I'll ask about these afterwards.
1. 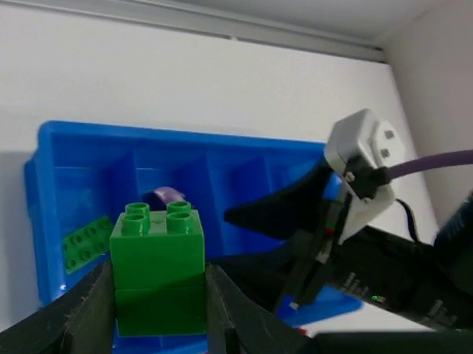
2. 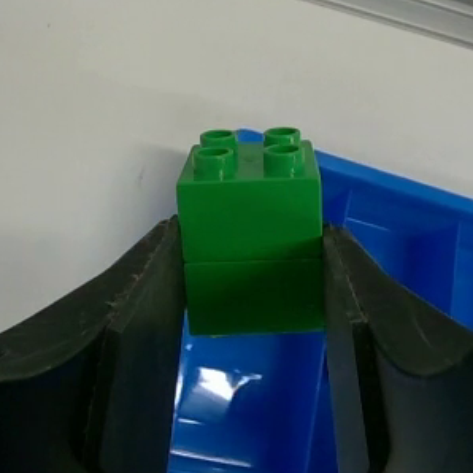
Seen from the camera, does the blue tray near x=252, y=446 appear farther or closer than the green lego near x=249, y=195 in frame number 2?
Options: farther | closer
farther
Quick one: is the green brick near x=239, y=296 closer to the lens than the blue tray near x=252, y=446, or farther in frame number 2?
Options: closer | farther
closer
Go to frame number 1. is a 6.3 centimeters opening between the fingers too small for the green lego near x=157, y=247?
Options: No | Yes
No
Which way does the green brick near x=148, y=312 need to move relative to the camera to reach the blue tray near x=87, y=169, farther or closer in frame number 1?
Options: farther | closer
farther
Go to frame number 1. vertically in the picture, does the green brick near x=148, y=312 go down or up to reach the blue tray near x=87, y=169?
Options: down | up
up
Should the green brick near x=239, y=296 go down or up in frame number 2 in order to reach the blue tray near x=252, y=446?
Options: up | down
down
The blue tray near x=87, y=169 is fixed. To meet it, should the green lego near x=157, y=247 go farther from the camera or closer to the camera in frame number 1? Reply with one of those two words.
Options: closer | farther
farther
